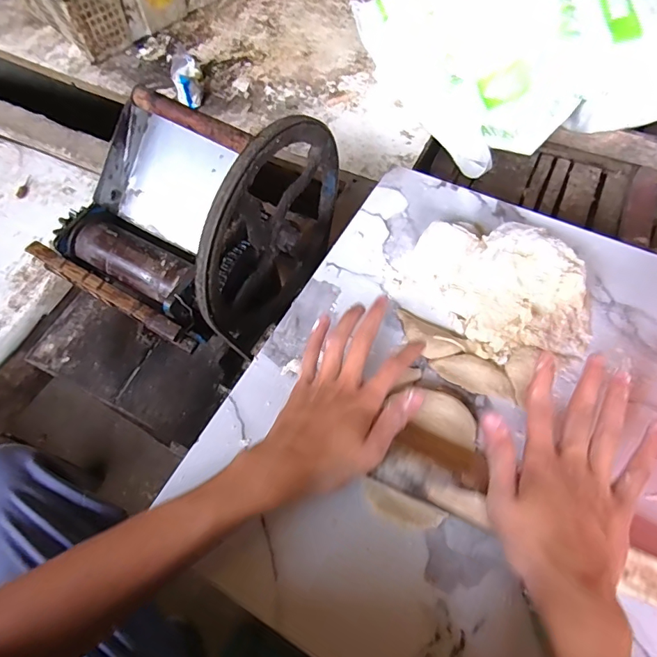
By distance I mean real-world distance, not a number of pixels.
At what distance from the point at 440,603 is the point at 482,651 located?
0.040 meters

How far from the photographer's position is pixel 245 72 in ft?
3.365

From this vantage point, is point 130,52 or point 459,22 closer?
point 459,22

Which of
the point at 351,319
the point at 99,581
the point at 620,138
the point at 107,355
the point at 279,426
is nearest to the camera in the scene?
the point at 99,581

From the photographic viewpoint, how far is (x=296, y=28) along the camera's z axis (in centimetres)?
109.9

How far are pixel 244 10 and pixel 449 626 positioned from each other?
132.7cm

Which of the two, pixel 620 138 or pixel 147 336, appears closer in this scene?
pixel 147 336

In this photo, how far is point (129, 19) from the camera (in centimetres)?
104.1

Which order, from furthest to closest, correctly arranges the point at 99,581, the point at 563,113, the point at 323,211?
the point at 563,113
the point at 323,211
the point at 99,581

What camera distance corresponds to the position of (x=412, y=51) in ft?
2.920

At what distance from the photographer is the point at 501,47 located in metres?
0.819

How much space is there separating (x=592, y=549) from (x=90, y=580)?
0.329m

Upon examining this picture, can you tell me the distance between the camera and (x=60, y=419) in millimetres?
1239

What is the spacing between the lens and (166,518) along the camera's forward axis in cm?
31.2

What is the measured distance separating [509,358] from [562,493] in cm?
14.1

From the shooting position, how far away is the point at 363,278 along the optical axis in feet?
1.640

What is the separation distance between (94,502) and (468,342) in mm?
397

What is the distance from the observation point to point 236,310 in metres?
0.528

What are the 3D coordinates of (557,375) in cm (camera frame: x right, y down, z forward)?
(21.9, 4.5, 43.5)

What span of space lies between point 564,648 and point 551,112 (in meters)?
0.838

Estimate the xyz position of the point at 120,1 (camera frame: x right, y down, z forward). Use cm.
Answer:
(-45.8, -71.8, 100.1)

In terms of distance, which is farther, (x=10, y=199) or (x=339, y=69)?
(x=339, y=69)

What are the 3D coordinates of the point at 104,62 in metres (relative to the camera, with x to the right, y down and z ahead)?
(-0.514, -0.610, 1.047)
